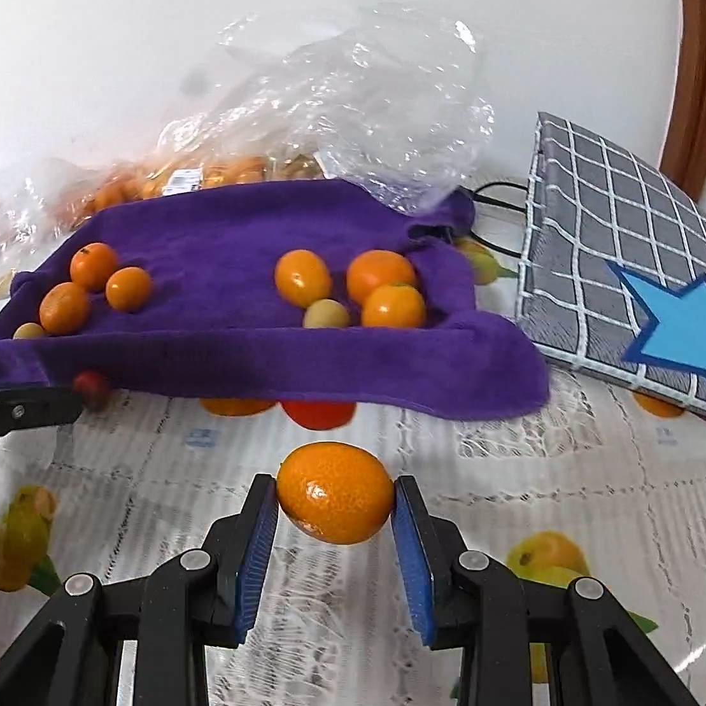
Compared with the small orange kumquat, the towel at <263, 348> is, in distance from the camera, farther.
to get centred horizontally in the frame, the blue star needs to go left.
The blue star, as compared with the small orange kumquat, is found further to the right in the image.
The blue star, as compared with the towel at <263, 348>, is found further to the right in the image.
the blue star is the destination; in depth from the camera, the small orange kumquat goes farther
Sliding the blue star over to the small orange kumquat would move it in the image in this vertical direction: down.
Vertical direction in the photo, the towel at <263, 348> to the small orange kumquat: down.
